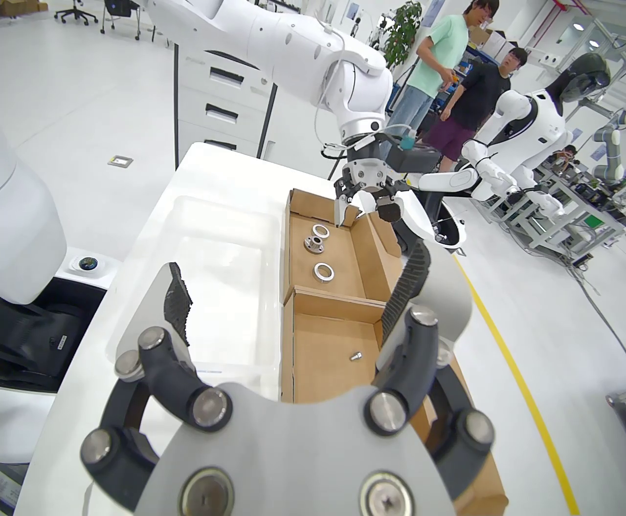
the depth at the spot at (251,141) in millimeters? The depth at the spot at (251,141) is 1046 mm.
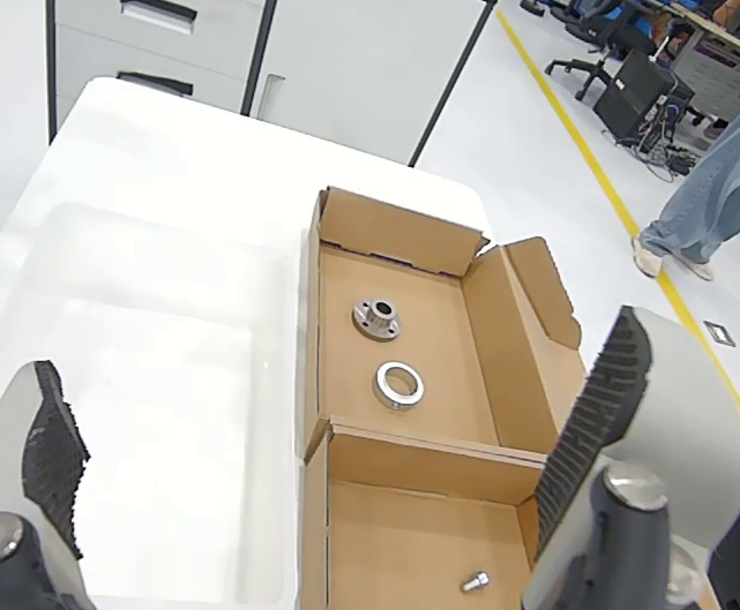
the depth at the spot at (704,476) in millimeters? The depth at the spot at (704,476) is 82 mm.
